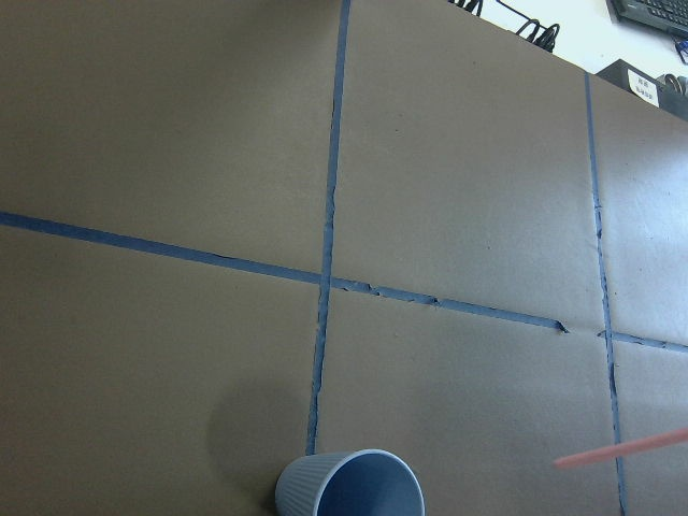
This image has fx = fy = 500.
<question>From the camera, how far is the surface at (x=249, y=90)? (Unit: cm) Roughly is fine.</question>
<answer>48 cm.</answer>
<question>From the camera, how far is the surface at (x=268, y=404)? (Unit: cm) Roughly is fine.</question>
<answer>42 cm.</answer>
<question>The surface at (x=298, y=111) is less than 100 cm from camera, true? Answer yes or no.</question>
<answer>Yes.</answer>
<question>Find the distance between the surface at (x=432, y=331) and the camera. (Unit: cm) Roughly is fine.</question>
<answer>51 cm.</answer>
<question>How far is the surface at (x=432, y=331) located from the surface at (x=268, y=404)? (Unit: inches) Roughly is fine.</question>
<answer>7 in.</answer>
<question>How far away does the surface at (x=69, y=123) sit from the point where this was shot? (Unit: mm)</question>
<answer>402 mm.</answer>
